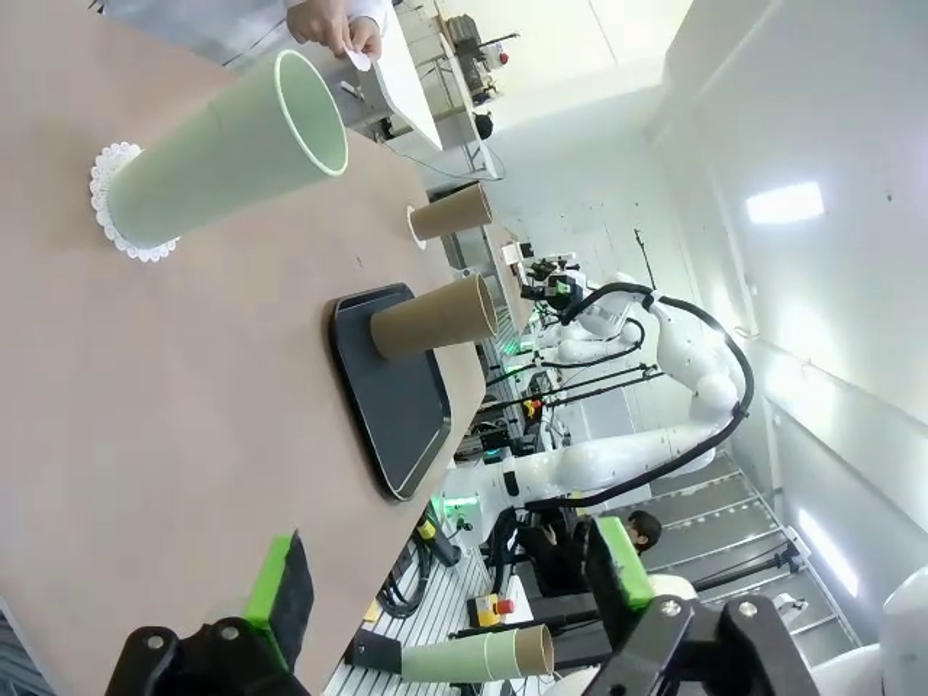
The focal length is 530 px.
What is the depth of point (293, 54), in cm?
27.4
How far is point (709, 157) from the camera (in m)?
3.649
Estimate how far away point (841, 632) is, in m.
2.753
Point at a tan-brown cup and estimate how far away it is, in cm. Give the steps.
Location: (456, 312)
Edge pixels: (423, 295), (440, 346)
Apparent size = sqrt((440 - 423)**2 + (346 - 295)**2) = 54 px
Physical size ~ 6.9 cm
Depth = focal length * physical size / apparent size = 530 * 6.9 / 54 = 67.7 cm
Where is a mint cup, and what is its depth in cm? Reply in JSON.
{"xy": [268, 138], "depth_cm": 25.6}
